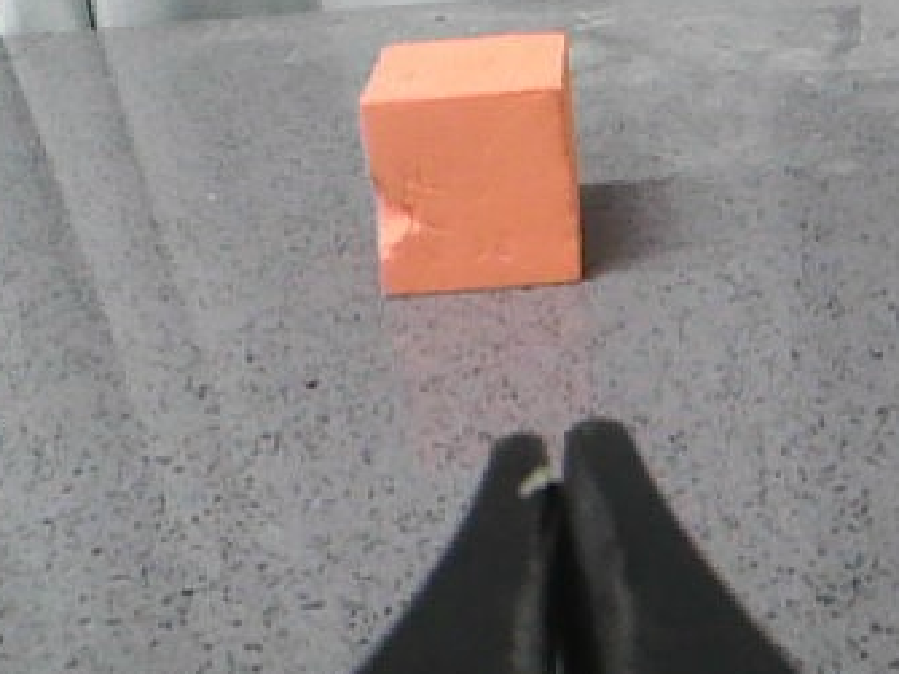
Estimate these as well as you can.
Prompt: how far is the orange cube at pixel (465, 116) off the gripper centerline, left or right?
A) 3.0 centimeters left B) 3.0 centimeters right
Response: A

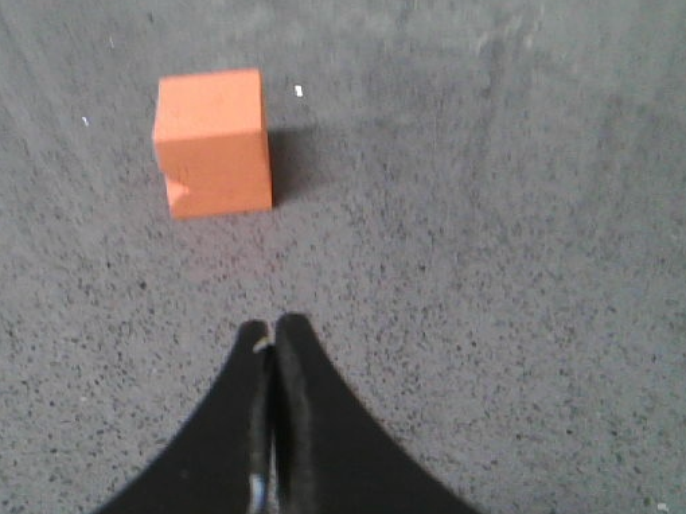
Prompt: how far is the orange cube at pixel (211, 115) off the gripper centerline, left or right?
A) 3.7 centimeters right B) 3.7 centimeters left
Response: B

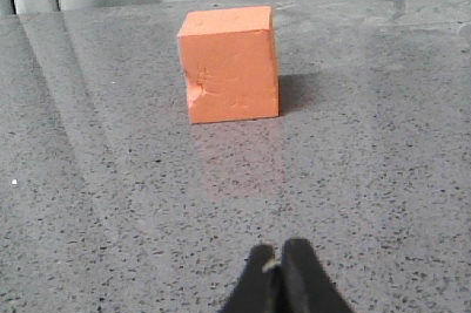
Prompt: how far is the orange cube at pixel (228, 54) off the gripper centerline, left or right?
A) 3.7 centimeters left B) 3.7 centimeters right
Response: A

